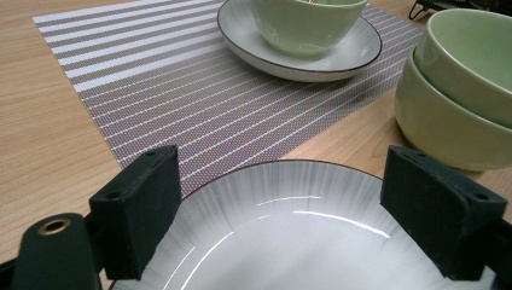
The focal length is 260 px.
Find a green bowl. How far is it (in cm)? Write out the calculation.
Position in the image: (303, 27)
Opposite edges: (257, 28), (350, 28)
Span in pixels = 350 − 257 = 93 px
Real span ≈ 9.1 cm
Distance = focal length × real span ÷ span in pixels = 260 × 9.1 ÷ 93 = 25.4 cm
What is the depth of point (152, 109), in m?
0.219
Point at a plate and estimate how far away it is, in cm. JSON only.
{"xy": [285, 226], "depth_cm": 15.8}
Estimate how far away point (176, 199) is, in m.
0.097
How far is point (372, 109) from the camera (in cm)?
25.6
